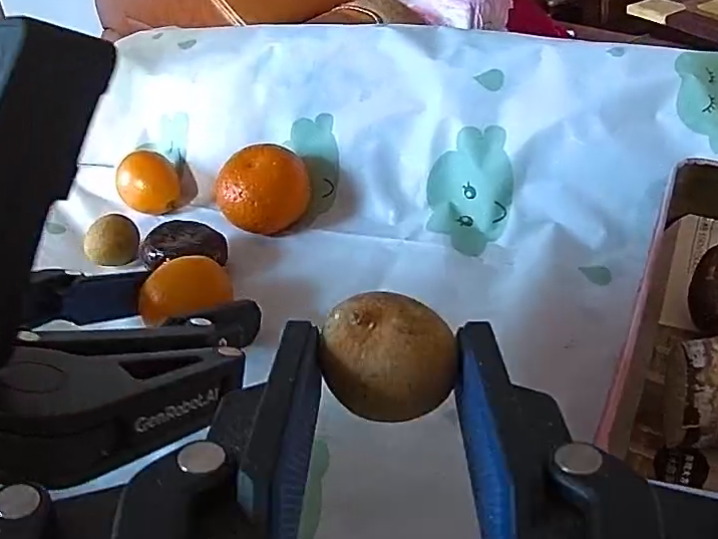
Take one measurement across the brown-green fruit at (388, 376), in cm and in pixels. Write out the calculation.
Actual span: about 2.5 cm
Endpoints: (388, 292), (388, 423)
Span in the image = 423 - 292 = 131 px
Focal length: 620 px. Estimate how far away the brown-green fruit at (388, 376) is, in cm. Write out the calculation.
Depth = focal length * actual span / span in the image = 620 * 2.5 / 131 = 11.8 cm
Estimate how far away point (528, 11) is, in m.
1.448
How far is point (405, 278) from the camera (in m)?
0.260
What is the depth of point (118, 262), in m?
0.288
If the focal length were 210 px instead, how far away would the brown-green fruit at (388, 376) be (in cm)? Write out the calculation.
Depth = focal length * actual span / span in the image = 210 * 2.5 / 131 = 4.0 cm
